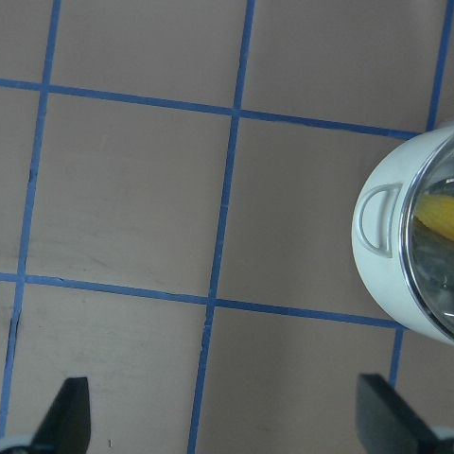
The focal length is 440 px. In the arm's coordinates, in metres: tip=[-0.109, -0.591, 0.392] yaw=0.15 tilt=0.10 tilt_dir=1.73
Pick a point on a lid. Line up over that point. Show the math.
Lid: pixel (442, 243)
Spot straight below the gripper: (196, 274)
Error right in the image: about 0.285 m
Error up in the image: about 0.036 m
Image right, in the arm's axes = (cos(yaw), sin(yaw)) = (cos(0.15), sin(0.15)) = (0.989, 0.149)
Image up, in the arm's axes = (-sin(yaw), cos(yaw)) = (-0.149, 0.989)
Move = error right * image right + error up * image up = 0.285 * (0.989, 0.149) + 0.036 * (-0.149, 0.989) = (0.277, 0.078) m
Target = tip + move = (-0.109, -0.591) + (0.277, 0.078) = (0.168, -0.513) m
Distance to move = sqrt(0.277^2 + 0.078^2) = 0.288 m
Lined up to begin with (within 0.02 m)? 0.288 >= 0.02, so no
